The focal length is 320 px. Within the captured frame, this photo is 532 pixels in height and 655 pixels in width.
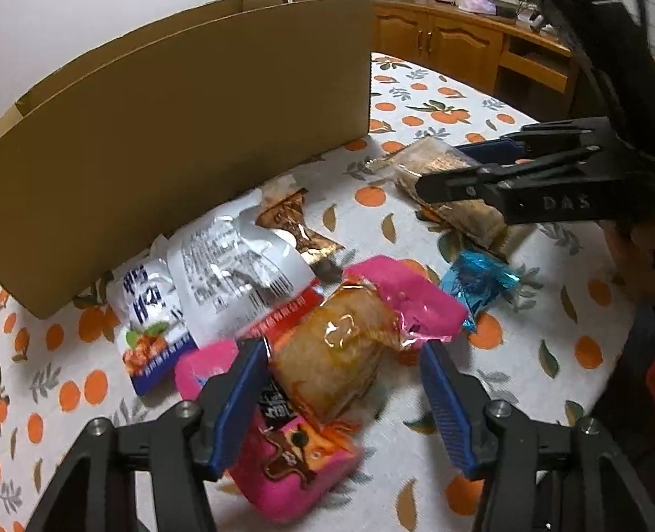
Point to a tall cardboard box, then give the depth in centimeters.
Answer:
[165,123], 14.9 centimeters

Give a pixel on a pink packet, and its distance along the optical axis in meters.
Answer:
[291,475], 0.095 meters

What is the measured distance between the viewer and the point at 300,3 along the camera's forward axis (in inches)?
5.51

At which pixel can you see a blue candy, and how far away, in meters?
(474, 281), 0.151 meters

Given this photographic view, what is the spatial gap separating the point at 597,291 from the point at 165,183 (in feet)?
0.909

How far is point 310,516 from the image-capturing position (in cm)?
10.1

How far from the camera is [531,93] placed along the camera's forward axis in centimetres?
118.0

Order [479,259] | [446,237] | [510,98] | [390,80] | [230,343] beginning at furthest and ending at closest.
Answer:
[510,98]
[390,80]
[446,237]
[479,259]
[230,343]

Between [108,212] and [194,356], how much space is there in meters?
0.111

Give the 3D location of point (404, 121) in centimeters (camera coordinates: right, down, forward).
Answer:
(7.0, -13.4, 27.2)

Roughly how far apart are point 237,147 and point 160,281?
9.7 centimetres

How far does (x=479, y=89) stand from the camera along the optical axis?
112.7 cm

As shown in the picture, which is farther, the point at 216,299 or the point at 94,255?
the point at 94,255

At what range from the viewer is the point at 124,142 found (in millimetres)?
140

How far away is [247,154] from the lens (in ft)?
0.655

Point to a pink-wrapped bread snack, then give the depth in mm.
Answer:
(342, 354), 111 mm

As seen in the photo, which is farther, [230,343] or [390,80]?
[390,80]

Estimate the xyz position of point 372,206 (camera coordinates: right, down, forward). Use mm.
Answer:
(29, -38, 203)

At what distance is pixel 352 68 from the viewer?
19.8cm

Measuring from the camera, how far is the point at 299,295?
153 millimetres

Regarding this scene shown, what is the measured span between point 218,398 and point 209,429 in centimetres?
1.2

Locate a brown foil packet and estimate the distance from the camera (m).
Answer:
(295, 228), 0.173 m
